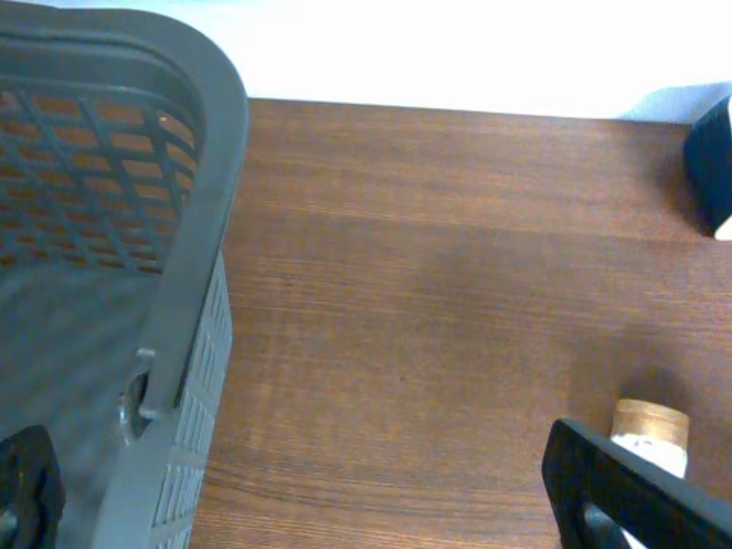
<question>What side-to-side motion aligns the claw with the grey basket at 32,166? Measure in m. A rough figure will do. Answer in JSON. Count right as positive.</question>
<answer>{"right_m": -0.18}</answer>
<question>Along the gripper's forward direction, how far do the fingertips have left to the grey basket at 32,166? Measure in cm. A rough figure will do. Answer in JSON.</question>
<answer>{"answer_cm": 25}</answer>
